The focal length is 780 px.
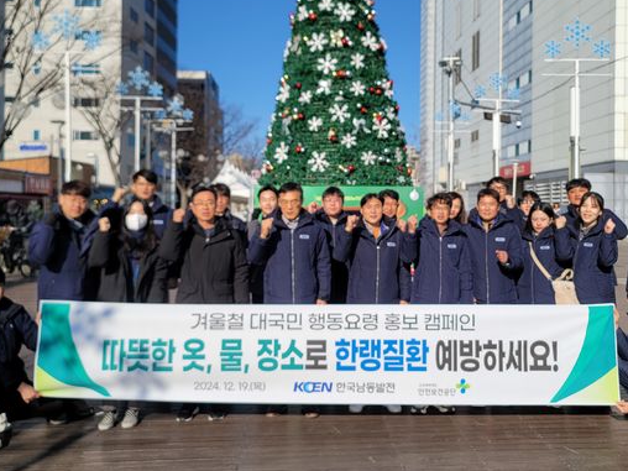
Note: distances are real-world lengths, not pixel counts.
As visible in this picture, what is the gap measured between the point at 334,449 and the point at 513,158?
5540cm

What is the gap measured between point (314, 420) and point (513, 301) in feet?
7.02

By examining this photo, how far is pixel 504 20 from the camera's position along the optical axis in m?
62.2

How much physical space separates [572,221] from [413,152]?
68.3m

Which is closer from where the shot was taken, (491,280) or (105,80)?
(491,280)

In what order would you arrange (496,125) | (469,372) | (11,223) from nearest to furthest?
(469,372) → (496,125) → (11,223)

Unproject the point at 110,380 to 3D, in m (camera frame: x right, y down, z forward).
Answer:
(-1.62, 1.15, 6.34)

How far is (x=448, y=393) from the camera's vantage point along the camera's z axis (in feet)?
20.5

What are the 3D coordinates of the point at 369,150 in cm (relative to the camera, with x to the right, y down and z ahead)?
(107, -166, 1515)

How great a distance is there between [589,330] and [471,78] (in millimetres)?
71299

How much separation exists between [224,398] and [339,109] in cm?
951

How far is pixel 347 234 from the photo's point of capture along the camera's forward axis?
23.3ft

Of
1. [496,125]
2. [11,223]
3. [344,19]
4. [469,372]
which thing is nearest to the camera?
[469,372]

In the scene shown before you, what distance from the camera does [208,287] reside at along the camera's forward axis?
6.51 m

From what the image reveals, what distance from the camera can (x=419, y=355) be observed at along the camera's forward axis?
6272 millimetres

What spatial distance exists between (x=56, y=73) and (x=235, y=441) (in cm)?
2203

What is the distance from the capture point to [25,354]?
9.38m

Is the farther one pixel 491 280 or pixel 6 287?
pixel 6 287

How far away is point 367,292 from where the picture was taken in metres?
7.01

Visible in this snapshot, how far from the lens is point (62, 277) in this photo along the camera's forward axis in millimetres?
6320

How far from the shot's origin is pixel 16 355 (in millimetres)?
6185

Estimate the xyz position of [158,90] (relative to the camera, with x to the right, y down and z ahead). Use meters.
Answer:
(-6.22, -5.81, 31.36)

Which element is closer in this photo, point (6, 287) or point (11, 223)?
point (6, 287)
